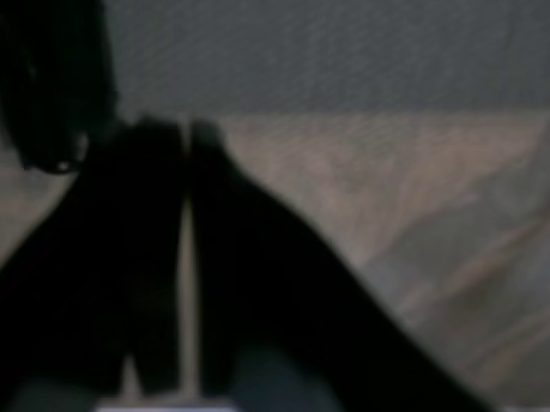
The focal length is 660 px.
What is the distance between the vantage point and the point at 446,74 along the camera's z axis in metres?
0.325

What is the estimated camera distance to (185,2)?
27.9 centimetres

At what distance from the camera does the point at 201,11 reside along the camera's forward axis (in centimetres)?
28.3

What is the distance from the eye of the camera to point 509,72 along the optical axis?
33.0cm

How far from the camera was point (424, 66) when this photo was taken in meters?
0.320
